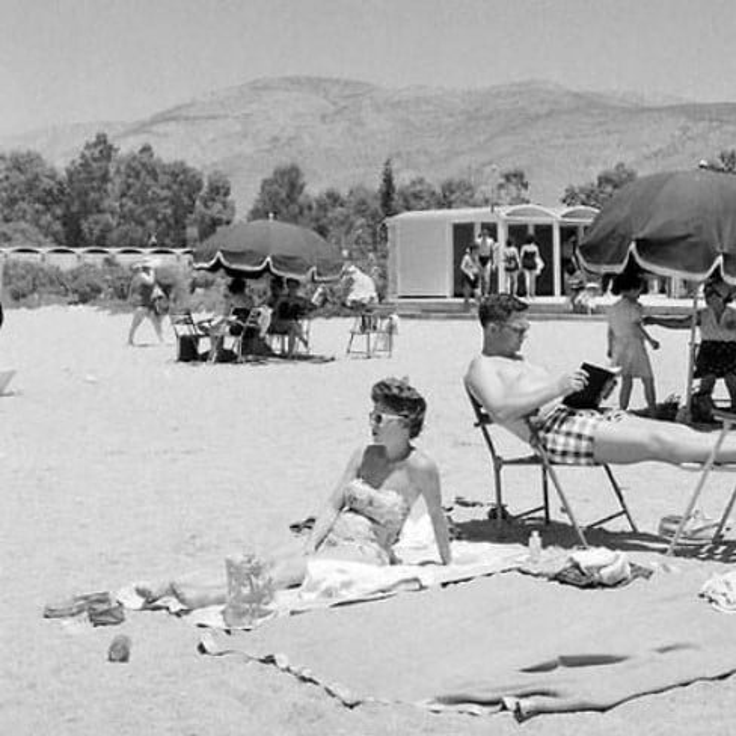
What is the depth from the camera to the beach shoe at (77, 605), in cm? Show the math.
Edges: (42, 614), (110, 596)
True size across the line of sight ≈ 24.1 cm
Size in pixels = sqrt((110 - 42)^2 + (614 - 596)^2) = 70 px
Focal length ≈ 1540 px
Distance from the camera = focal length * true size / size in pixels = 1540 * 24.1 / 70 = 530.2 cm
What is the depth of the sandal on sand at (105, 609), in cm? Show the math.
Edges: (86, 611), (124, 612)
True size across the line of sight ≈ 13.1 cm
Size in pixels = sqrt((124 - 86)^2 + (612 - 611)^2) = 38 px
Distance from the camera = focal length * true size / size in pixels = 1540 * 13.1 / 38 = 530.9 cm
